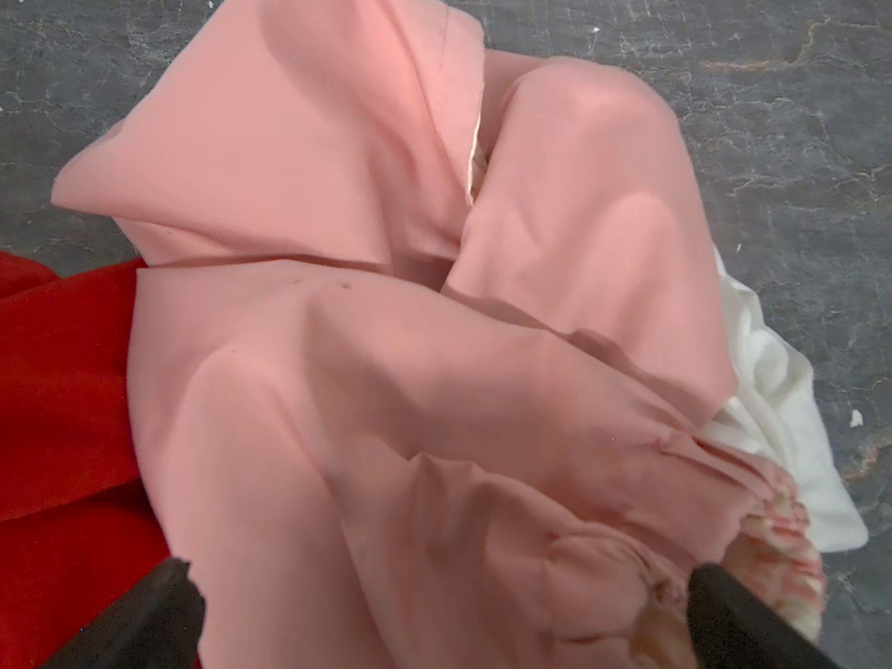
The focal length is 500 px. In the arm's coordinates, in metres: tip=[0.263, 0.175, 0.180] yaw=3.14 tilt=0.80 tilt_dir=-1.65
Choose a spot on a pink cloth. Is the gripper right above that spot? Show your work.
Pink cloth: pixel (430, 374)
Spot straight below the gripper: (409, 520)
Offset right in the image: about 0.002 m
Offset up in the image: about 0.046 m
Image right, in the arm's axes = (cos(yaw), sin(yaw)) = (cos(3.14), sin(3.14)) = (-1.000, 0.002)
Image up, in the arm's axes = (-sin(yaw), cos(yaw)) = (-0.002, -1.000)
Move = offset right * image right + offset up * image up = 0.002 * (-1.000, 0.002) + 0.046 * (-0.002, -1.000) = (-0.002, -0.046) m
New position = tip + move = (0.263, 0.175) + (-0.002, -0.046) = (0.261, 0.129) m
Distance to move = sqrt((-0.002)^2 + (-0.046)^2) = 0.046 m
Lined up (within 0.02 m)? 0.046 >= 0.02, so no
